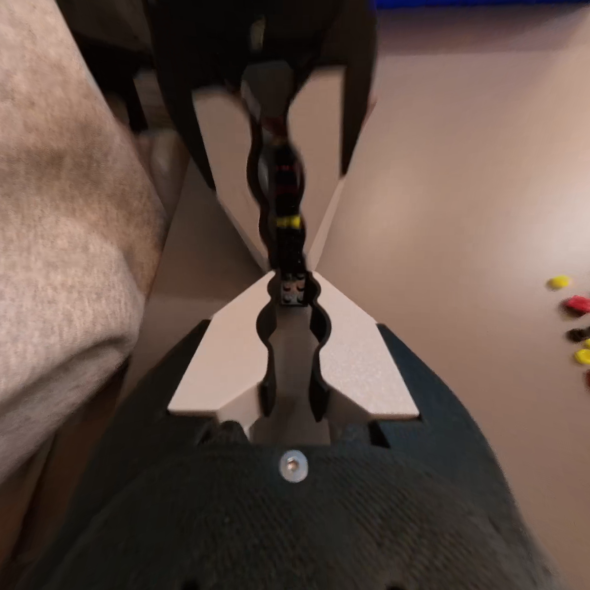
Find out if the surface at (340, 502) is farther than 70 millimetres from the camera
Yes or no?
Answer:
No.
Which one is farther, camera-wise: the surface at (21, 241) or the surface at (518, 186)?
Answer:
The surface at (518, 186).
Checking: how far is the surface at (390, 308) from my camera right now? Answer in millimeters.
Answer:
162 millimetres.
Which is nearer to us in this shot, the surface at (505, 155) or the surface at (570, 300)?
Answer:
The surface at (570, 300).
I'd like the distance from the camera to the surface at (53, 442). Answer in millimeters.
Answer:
150 millimetres.
